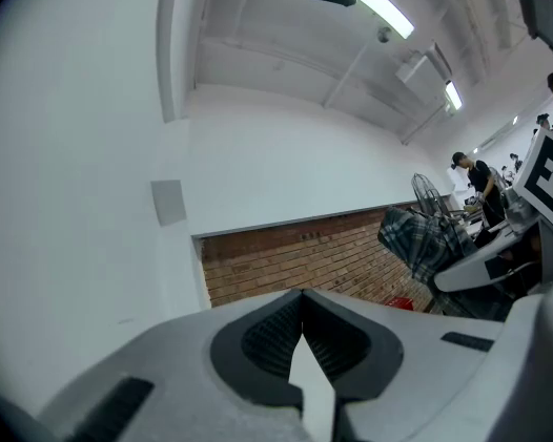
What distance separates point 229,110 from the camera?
51.96 inches

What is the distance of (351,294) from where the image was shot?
1.133m

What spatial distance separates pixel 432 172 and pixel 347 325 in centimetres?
484.4

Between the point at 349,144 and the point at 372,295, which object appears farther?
the point at 349,144

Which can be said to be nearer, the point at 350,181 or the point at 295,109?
the point at 350,181

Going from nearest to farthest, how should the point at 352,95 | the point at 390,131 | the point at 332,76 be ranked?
the point at 332,76
the point at 352,95
the point at 390,131

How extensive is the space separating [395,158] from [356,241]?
1.946 metres

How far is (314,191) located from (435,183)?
3.662 meters

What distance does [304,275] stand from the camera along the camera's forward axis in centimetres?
110.1

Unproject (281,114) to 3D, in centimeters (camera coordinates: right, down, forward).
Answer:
(2.3, -115.0, 152.2)

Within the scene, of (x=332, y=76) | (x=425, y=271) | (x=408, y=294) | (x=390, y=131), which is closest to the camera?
(x=425, y=271)

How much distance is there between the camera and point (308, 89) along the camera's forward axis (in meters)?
1.716

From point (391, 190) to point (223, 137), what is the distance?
1942mm

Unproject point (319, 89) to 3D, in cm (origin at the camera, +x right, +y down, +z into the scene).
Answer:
(53.2, -181.8, 173.6)

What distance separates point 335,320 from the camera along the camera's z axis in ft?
0.233

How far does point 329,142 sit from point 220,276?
5.466 ft

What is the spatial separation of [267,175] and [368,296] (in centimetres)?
130.9

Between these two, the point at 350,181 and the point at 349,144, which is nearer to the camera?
the point at 350,181

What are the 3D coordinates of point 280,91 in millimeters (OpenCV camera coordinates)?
(-3, -1658, 1693)

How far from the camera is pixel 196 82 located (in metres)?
1.309

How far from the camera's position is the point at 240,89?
151.4cm

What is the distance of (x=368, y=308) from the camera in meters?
0.073

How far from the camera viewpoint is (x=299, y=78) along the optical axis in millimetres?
1554
